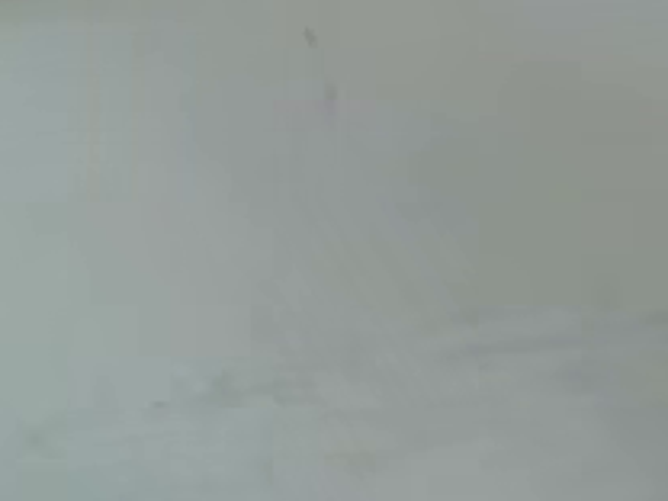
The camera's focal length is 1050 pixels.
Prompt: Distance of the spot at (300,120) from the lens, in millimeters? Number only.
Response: 492

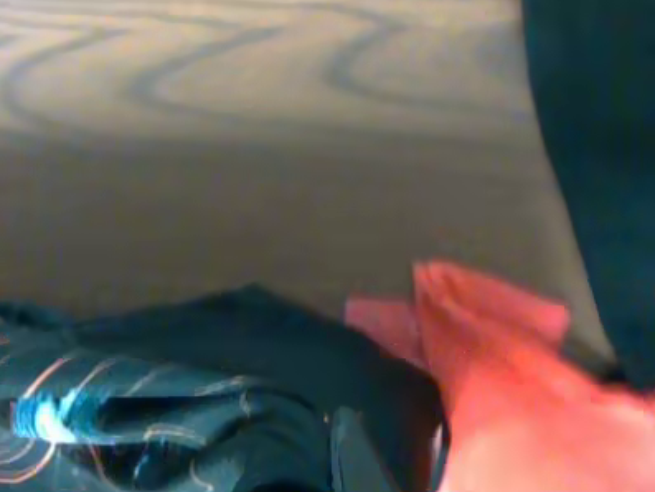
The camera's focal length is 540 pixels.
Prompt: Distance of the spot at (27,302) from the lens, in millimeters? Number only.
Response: 342

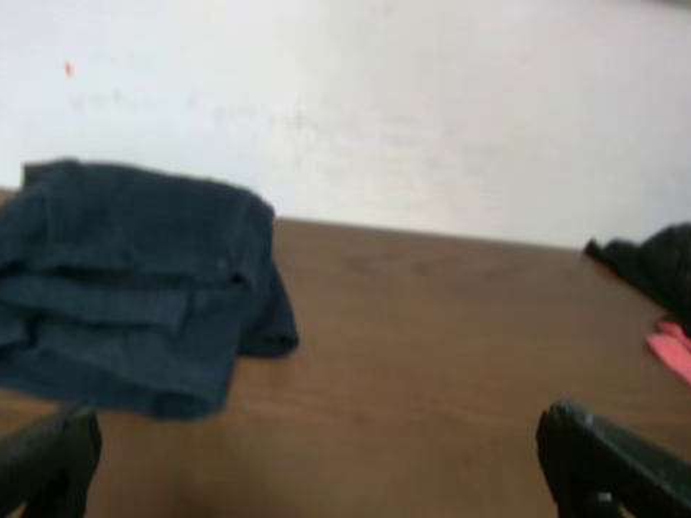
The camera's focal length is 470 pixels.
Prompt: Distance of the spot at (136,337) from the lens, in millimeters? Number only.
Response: 386

